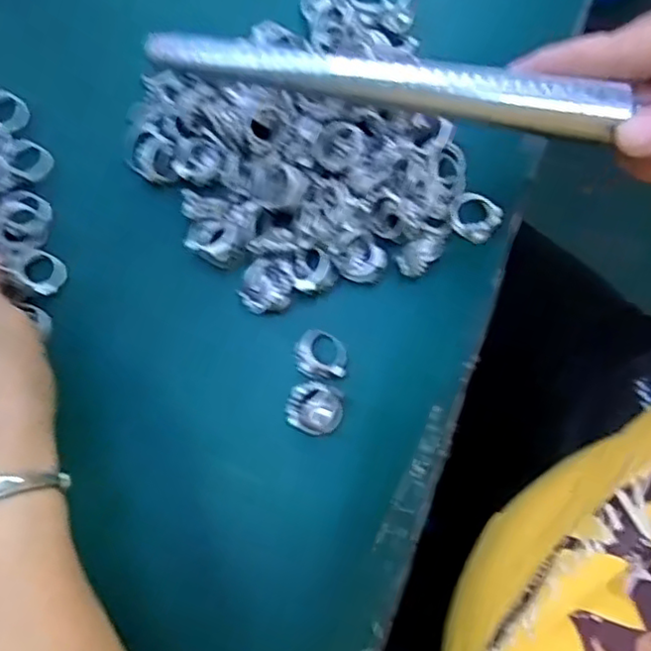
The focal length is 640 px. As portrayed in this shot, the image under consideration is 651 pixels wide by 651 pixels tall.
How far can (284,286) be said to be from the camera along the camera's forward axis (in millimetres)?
301

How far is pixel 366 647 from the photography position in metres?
0.273

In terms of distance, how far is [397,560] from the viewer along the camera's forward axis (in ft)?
0.921

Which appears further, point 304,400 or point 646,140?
point 304,400

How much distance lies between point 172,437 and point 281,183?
0.431 feet

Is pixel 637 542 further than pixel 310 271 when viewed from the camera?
No

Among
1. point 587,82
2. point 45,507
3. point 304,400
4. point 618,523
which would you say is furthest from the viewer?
point 304,400

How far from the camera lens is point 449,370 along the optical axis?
1.003 feet

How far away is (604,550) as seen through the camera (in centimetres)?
22.5

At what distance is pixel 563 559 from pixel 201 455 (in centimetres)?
16.3

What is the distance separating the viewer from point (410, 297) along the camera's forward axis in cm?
31.5

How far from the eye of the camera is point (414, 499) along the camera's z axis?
0.290 metres

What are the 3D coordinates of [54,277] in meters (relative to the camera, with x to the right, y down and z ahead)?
(-0.128, -0.022, 0.302)

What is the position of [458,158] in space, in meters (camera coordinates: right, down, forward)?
(0.066, -0.083, 0.324)

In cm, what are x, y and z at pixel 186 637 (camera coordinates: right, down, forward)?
(-6.0, 13.5, 27.0)

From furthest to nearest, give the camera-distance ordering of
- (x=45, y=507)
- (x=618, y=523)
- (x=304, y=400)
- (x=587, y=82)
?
(x=304, y=400) > (x=587, y=82) > (x=618, y=523) > (x=45, y=507)

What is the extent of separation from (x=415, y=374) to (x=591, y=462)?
90mm

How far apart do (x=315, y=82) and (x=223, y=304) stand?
113mm

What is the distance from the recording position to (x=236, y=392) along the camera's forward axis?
305 millimetres

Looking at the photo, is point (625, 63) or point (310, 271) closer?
point (625, 63)

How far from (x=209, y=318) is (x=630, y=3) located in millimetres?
1229

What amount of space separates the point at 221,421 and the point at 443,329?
116 mm

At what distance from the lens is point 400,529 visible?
0.285m
